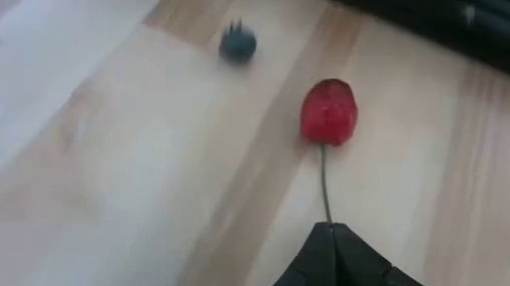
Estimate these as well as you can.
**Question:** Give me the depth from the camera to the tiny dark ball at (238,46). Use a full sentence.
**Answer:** Seen from the camera, the tiny dark ball at (238,46) lies at a depth of 12.7 cm.

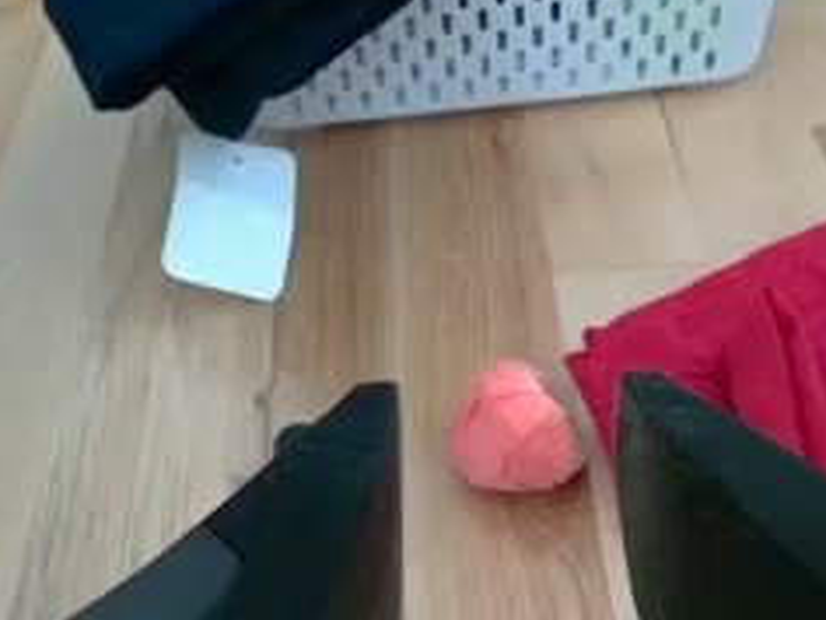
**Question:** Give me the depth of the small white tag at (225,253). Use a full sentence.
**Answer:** Seen from the camera, the small white tag at (225,253) lies at a depth of 32.1 cm.

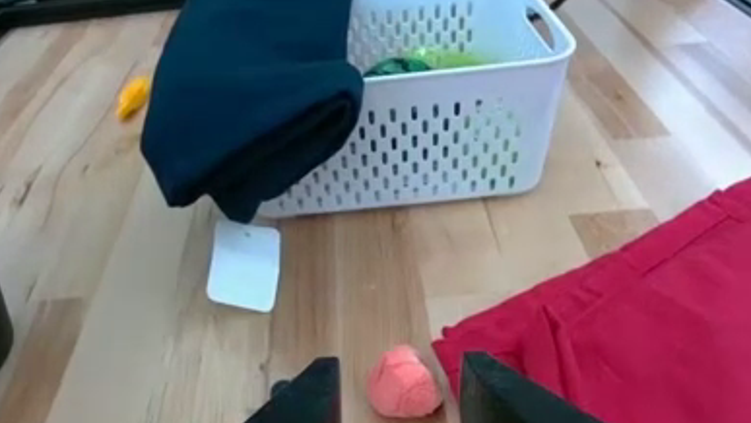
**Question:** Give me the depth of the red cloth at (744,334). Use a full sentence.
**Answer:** Seen from the camera, the red cloth at (744,334) lies at a depth of 26.6 cm.

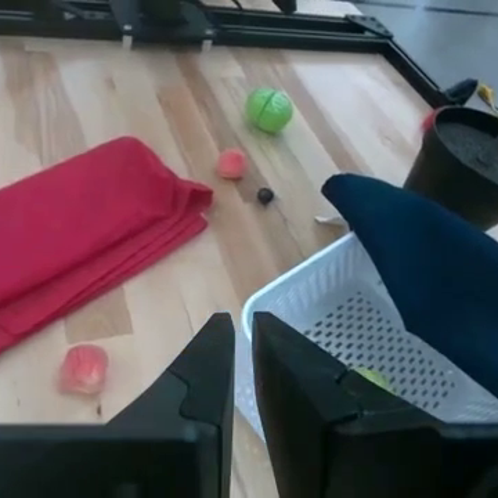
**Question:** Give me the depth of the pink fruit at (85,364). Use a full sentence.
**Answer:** Seen from the camera, the pink fruit at (85,364) lies at a depth of 28.1 cm.

